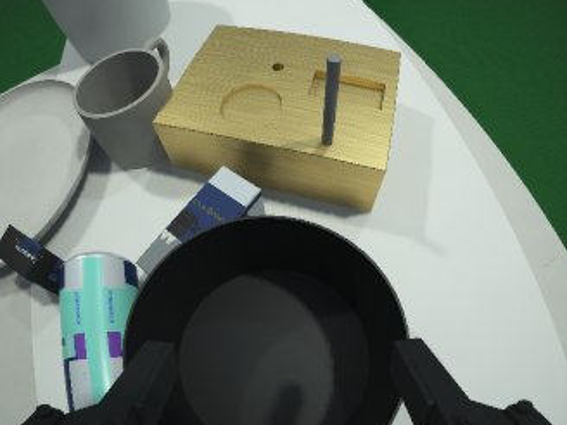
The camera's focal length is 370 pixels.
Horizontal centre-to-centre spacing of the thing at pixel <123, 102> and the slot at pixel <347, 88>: 17.0 centimetres
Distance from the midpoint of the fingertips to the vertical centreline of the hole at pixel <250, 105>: 16.5 centimetres
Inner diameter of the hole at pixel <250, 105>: 4.2 centimetres
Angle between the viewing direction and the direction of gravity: 27 deg
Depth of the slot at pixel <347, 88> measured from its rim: 0.7 centimetres
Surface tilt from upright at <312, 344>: 90 deg
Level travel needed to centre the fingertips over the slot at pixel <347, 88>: 18.2 centimetres
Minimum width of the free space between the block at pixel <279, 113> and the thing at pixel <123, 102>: 0.5 centimetres
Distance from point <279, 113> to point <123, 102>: 15.8 centimetres
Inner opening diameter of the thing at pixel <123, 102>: 6.9 centimetres
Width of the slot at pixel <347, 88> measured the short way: 2.7 centimetres
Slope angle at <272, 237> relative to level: 89 deg
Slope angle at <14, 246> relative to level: 0 deg
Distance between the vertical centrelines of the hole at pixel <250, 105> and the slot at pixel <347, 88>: 6.8 centimetres
